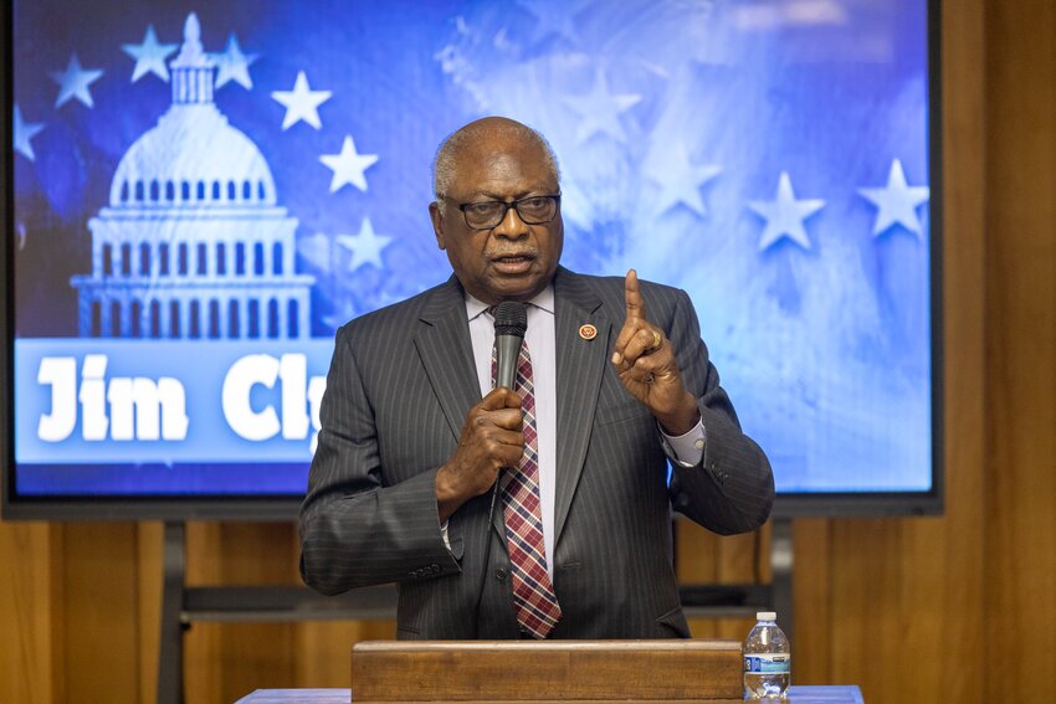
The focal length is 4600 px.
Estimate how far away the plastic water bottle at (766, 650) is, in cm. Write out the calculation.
Opposite edges: (766, 611), (767, 699)
True size: about 13.3 cm
Apparent size = sqrt((767 - 766)^2 + (699 - 611)^2) = 88 px
Distance from the camera = focal length * true size / apparent size = 4600 * 13.3 / 88 = 695.2 cm
